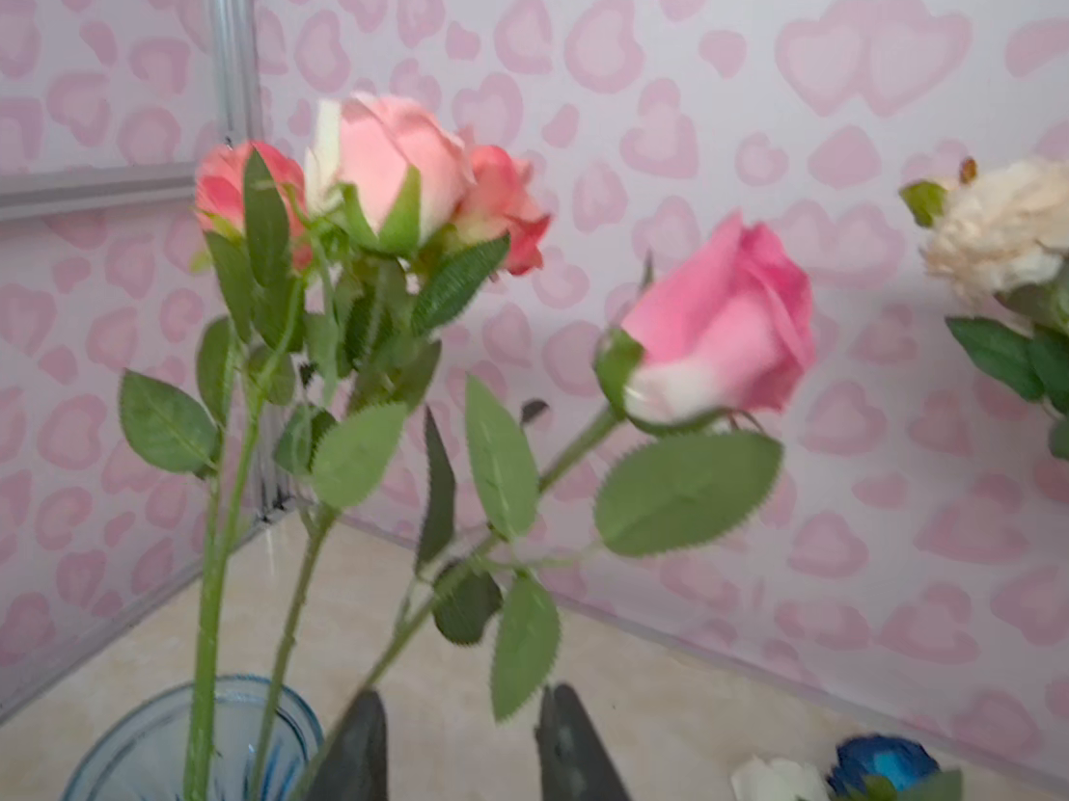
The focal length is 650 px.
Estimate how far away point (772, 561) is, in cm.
59.4
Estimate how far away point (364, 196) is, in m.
0.253
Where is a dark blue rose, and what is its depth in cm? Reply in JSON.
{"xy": [880, 755], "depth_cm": 45.9}
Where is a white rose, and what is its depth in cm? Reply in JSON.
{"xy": [1034, 209], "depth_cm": 26.4}
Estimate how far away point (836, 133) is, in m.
0.491
